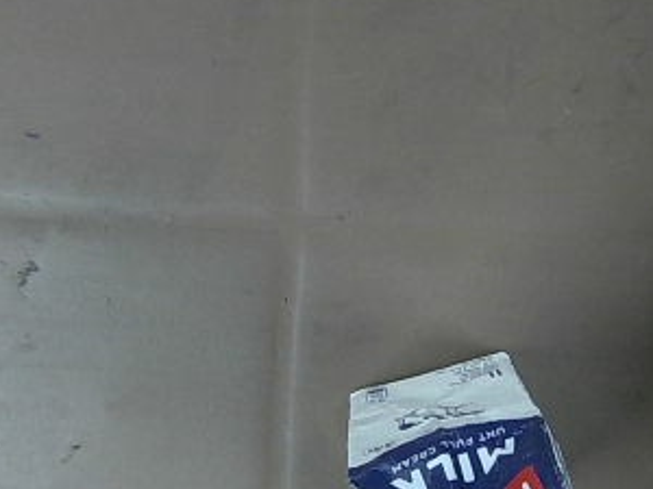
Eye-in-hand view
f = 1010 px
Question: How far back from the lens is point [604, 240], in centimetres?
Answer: The range from the camera to point [604, 240] is 45.2 cm.

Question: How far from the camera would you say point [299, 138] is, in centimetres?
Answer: From the lens, point [299, 138] is about 45.2 cm away.

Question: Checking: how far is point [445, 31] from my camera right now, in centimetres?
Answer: Point [445, 31] has a depth from the camera of 44.6 cm.

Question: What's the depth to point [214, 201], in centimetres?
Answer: Along the camera's viewing axis, point [214, 201] is 45.5 cm out.

